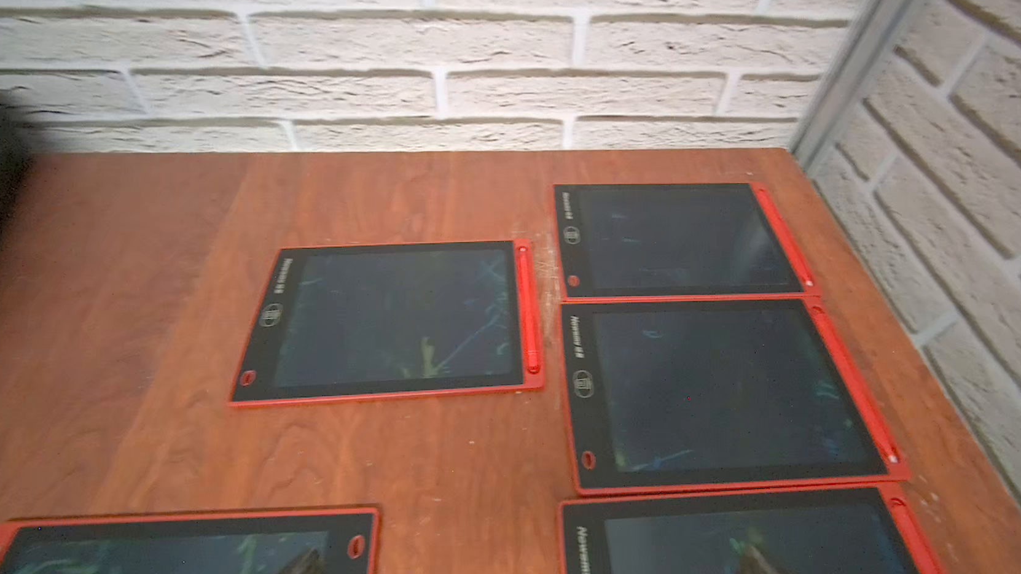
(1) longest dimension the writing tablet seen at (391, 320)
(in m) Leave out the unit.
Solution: 0.217
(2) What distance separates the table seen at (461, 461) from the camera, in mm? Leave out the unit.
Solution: 268
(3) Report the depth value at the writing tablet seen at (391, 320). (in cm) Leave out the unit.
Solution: 32.1
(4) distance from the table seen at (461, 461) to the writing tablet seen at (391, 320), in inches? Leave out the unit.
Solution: 4.8
